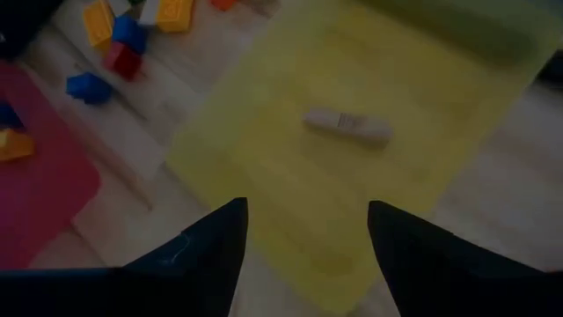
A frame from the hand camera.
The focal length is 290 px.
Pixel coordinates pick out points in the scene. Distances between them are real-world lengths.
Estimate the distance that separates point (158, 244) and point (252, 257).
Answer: roughly 10.1 cm
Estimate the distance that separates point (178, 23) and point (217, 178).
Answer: roughly 19.1 cm
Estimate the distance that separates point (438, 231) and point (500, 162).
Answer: roughly 21.3 cm
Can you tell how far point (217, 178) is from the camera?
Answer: roughly 29.3 cm
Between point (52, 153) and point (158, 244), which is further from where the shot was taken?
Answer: point (52, 153)
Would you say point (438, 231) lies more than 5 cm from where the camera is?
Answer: yes
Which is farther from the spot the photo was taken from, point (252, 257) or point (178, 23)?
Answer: point (178, 23)
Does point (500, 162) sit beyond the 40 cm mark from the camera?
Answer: no
